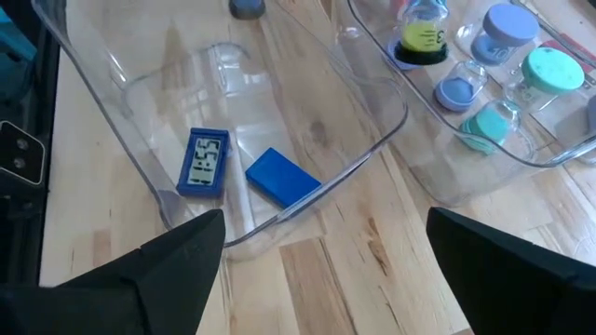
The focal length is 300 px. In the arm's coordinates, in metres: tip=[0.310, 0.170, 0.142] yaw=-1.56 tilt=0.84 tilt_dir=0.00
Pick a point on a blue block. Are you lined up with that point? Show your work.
Blue block: at (276, 176)
Going straight down, the gripper lands at: (315, 277)
Gap right in the image ≈ -0.033 m
Gap up in the image ≈ 0.079 m
Image right, in the arm's axes = (cos(yaw), sin(yaw)) = (cos(-1.56), sin(-1.56)) = (0.011, -1.000)
Image up, in the arm's axes = (-sin(yaw), cos(yaw)) = (1.000, 0.011)
Move = gap right * image right + gap up * image up = -0.033 * (0.011, -1.000) + 0.079 * (1.000, 0.011) = (0.079, 0.034) m
Goal = tip + move = (0.310, 0.170) + (0.079, 0.034) = (0.389, 0.204) m
Length of the move = sqrt(0.079^2 + 0.034^2) = 0.086 m
Lined up (within 0.02 m)? 0.086 >= 0.02, so no
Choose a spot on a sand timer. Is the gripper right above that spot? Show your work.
Sand timer: at (421, 47)
Going straight down, the gripper lands at: (315, 277)
Gap right in the image ≈ 0.089 m
Gap up in the image ≈ 0.172 m
Image right, in the arm's axes = (cos(yaw), sin(yaw)) = (cos(-1.56), sin(-1.56)) = (0.011, -1.000)
Image up, in the arm's axes = (-sin(yaw), cos(yaw)) = (1.000, 0.011)
Move = gap right * image right + gap up * image up = 0.089 * (0.011, -1.000) + 0.172 * (1.000, 0.011) = (0.173, -0.087) m
Goal = tip + move = (0.310, 0.170) + (0.173, -0.087) = (0.483, 0.083) m
Length of the move = sqrt(0.173^2 + (-0.087)^2) = 0.194 m
Lined up (within 0.02 m)? 0.194 >= 0.02, so no
